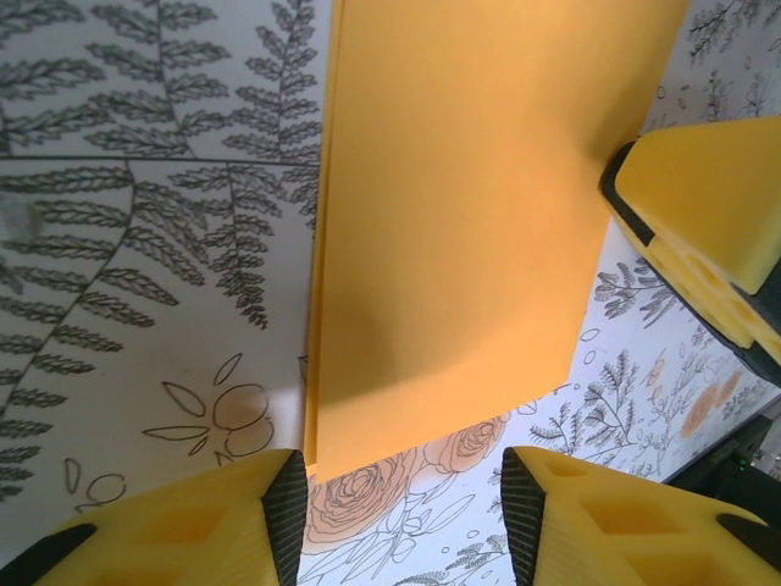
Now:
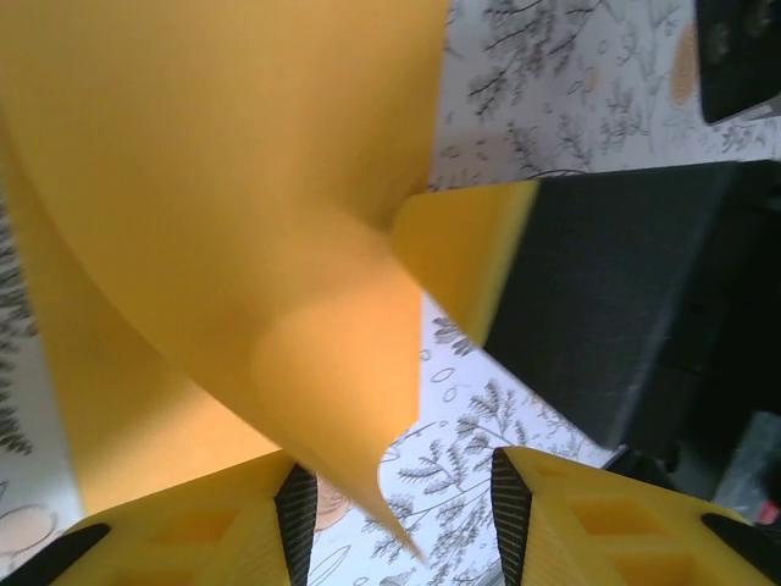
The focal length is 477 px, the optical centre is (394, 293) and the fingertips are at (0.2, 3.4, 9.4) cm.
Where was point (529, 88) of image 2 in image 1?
[739, 35]
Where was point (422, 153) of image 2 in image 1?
[651, 85]
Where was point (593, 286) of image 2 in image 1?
out of view
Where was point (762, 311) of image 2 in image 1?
out of view
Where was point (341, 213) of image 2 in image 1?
[563, 134]
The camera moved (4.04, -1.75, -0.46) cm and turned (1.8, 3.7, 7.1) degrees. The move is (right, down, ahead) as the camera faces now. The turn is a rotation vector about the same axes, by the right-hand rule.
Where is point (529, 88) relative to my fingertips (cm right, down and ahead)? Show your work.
In image 1: (739, 35)
Lens distortion: small
Corrected for the turn = (739, 35) rotated by (-1.8, -3.7, -7.1) degrees = (658, 28)
Disparity in x = 658 - 529 = 129 px
Pixels from centre = 658 - 394 = 264 px
Depth = (focal length * move right - pixels from centre * move ahead) / disparity = (477 * 4.04 - 264 * (-0.46)) / 129 = (1927.08 - (-121.44)) / 129 = 2048.52 / 129 = 15.9 cm
Right of the camera = (x - centre x) * depth / focal length = (529 - 394) * 15.9 / 477 = 4.5 cm
Down from the camera = (y - centre y) * depth / focal length = (88 - 293) * 15.9 / 477 = -6.8 cm
Offset = (right, down, depth) - fingertips = (4.5, -6.8, 15.9) - (0.2, 3.4, 9.4) = (4.3, -10.2, 6.5) cm
Between the fingers? no
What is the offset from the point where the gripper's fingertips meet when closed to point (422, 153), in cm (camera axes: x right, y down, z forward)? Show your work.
In image 1: (651, 85)
Lens distortion: small
Corrected for the turn = (651, 85) rotated by (-1.8, -3.7, -7.1) degrees = (584, 82)
Disparity in x = 584 - 422 = 162 px
Pixels from centre = 584 - 394 = 190 px
Depth = (focal length * move right - pixels from centre * move ahead) / disparity = (477 * 4.04 - 190 * (-0.46)) / 162 = (1927.08 - (-87.4)) / 162 = 2014.48 / 162 = 12.4 cm
Right of the camera = (x - centre x) * depth / focal length = (422 - 394) * 12.4 / 477 = 0.7 cm
Down from the camera = (y - centre y) * depth / focal length = (153 - 293) * 12.4 / 477 = -3.6 cm
Offset = (right, down, depth) - fingertips = (0.7, -3.6, 12.4) - (0.2, 3.4, 9.4) = (0.5, -7.0, 3.0) cm
Between the fingers? no
